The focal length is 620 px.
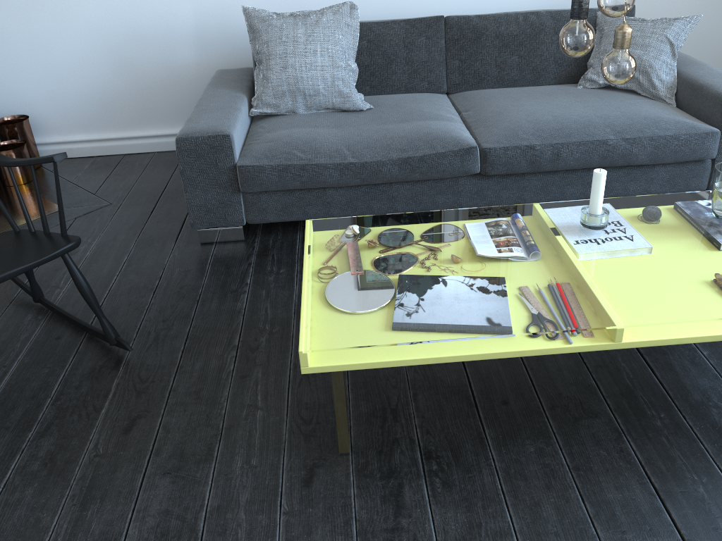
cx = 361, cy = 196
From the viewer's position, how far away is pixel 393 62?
3002 millimetres

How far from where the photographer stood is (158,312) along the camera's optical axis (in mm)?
2162

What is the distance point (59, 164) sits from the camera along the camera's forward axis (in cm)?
348

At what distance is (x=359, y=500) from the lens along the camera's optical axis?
1448 millimetres

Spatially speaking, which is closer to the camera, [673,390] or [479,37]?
[673,390]

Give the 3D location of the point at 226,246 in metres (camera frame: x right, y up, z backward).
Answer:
(-0.55, -0.21, -2.55)

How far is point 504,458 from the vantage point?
1532mm

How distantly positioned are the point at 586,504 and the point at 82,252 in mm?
2084

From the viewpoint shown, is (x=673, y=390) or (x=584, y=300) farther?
(x=584, y=300)

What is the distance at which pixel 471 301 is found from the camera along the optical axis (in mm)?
11405

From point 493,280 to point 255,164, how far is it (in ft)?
32.0

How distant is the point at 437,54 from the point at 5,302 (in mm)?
2134

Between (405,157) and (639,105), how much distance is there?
1.09m

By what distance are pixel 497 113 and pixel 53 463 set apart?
2045 millimetres

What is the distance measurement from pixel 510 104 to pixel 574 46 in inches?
59.0

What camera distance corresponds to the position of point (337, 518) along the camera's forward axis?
141 cm

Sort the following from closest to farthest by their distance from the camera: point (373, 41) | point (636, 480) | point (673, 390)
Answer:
point (636, 480)
point (673, 390)
point (373, 41)

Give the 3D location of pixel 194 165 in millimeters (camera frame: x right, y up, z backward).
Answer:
(-646, 119, -2406)

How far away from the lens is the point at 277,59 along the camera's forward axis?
274 centimetres

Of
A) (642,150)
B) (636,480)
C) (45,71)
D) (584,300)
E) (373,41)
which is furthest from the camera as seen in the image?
(584,300)

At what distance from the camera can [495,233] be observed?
1207 cm

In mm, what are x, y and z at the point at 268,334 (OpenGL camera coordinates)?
(-299, -450, -2017)
